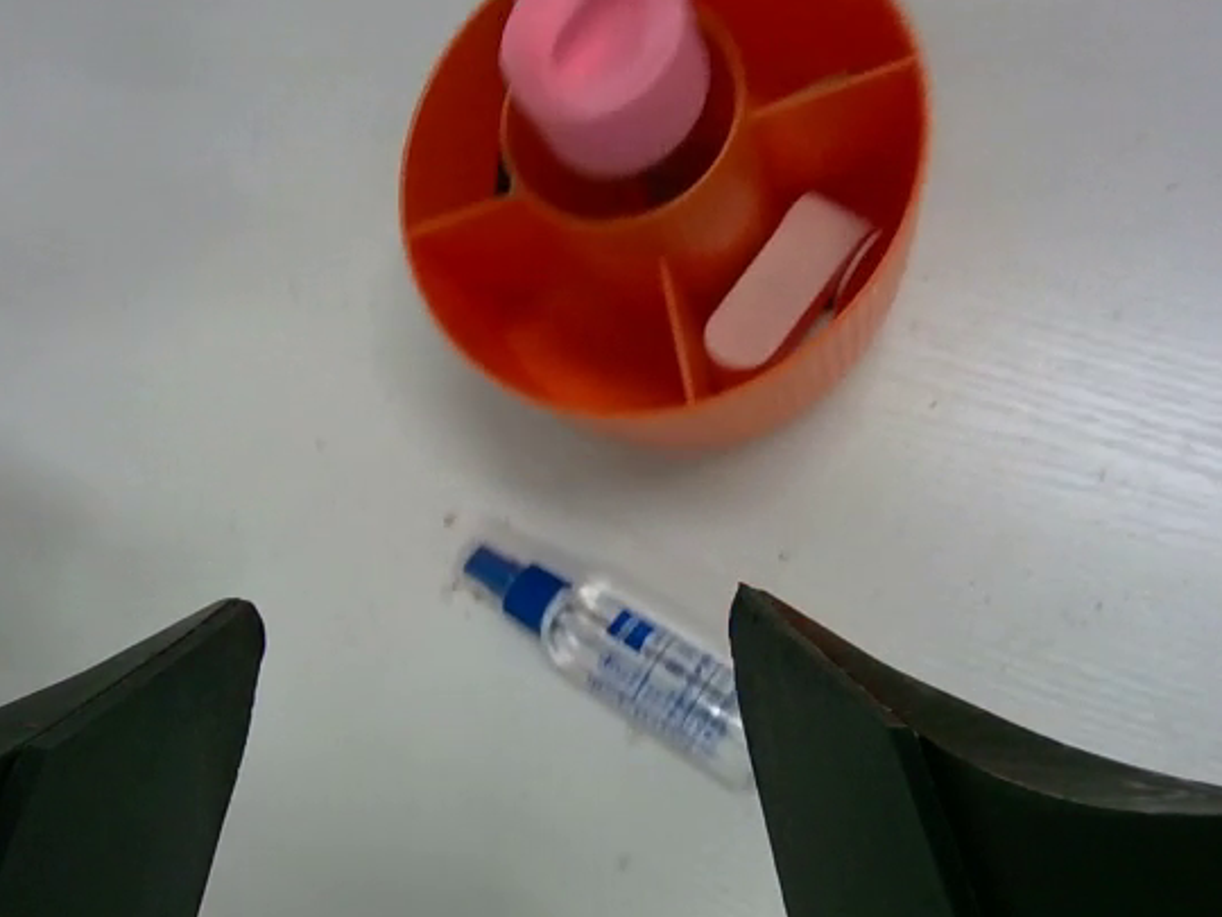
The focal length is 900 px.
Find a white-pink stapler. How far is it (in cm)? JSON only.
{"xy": [793, 281], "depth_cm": 25.6}
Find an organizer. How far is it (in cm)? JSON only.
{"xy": [544, 288], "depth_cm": 30.4}
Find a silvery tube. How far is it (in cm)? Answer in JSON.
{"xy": [639, 662], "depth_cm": 30.1}
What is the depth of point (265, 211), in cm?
40.4
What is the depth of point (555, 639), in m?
0.31
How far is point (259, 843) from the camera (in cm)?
37.0
